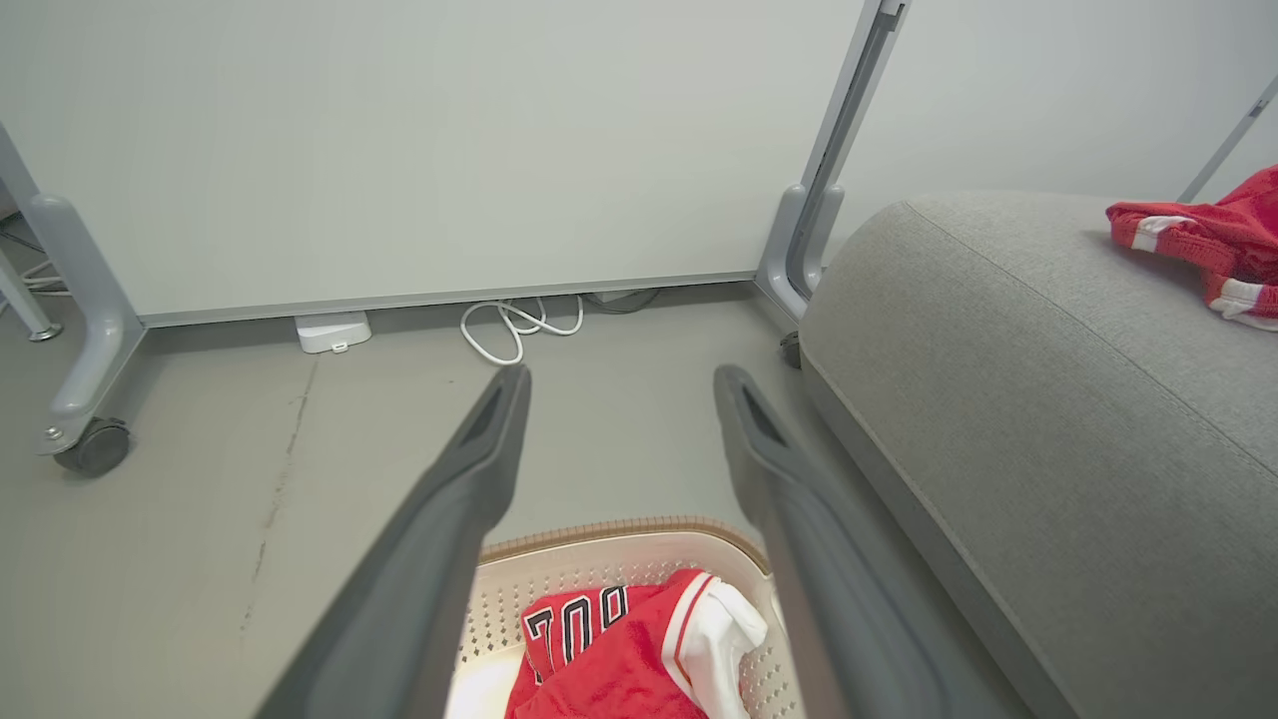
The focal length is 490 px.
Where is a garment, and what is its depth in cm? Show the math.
Position in the image: (636, 650)
Opposite edges: (526, 644), (761, 644)
Apparent size = 761 - 526 = 235 px
Physical size ≈ 19.2 cm
Depth = focal length * physical size / apparent size = 490 * 19.2 / 235 = 40.0 cm
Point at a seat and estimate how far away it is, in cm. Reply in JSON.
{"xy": [1044, 397], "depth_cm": 37.4}
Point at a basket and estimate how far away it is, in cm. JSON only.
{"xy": [619, 552], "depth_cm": 39.9}
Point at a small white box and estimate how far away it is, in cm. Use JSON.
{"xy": [334, 331], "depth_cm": 70.1}
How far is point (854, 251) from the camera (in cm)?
57.7
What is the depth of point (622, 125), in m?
0.640
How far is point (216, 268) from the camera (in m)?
0.592
